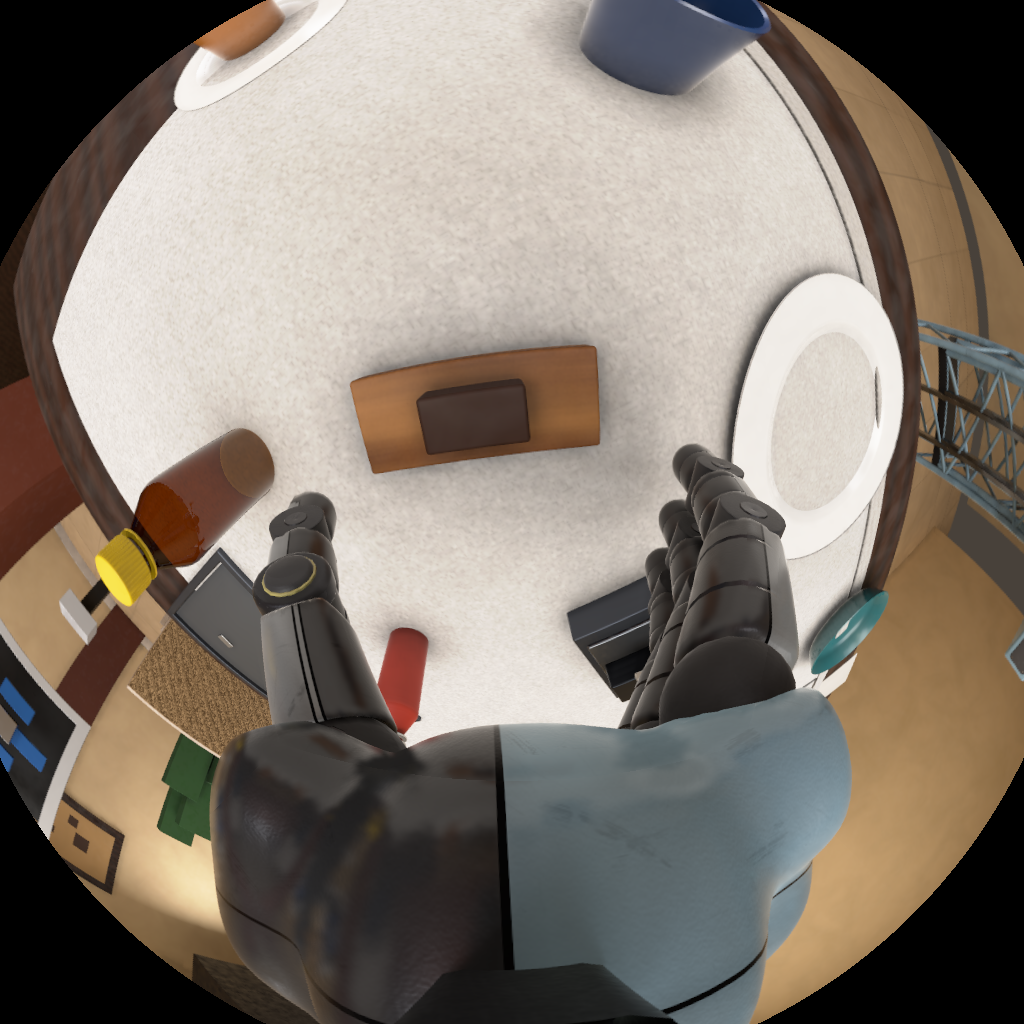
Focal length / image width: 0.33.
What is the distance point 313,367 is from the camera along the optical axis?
16.6 centimetres

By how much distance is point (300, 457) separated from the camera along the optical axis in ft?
0.633

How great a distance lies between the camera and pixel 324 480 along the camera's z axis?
0.202 meters

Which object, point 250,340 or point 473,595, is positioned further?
point 473,595

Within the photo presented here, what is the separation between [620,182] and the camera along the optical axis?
12.0 centimetres

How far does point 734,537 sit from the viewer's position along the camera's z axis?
7.3 cm

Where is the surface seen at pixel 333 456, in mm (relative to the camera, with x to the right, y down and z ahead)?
(-113, -35, 195)

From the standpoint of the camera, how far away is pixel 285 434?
0.184m

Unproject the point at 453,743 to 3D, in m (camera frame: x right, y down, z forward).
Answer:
(-0.007, 0.026, 0.032)

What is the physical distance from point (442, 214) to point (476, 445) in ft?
0.426

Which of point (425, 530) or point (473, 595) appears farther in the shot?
point (473, 595)

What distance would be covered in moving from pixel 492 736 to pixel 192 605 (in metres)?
0.441

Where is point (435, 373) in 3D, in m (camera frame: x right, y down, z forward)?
(-0.038, -0.069, 0.159)

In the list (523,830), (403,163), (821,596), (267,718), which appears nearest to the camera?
(523,830)

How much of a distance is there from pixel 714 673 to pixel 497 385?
0.454 feet

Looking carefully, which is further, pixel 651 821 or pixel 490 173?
pixel 490 173

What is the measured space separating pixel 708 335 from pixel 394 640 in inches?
12.64

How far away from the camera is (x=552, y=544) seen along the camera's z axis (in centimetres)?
23.6

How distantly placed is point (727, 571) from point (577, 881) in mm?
64

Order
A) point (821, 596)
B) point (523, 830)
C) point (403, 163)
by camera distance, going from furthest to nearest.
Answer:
point (821, 596) → point (403, 163) → point (523, 830)

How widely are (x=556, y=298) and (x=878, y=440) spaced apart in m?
0.346

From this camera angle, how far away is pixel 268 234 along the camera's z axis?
4.65 inches

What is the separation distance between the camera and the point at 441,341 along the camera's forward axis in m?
0.166
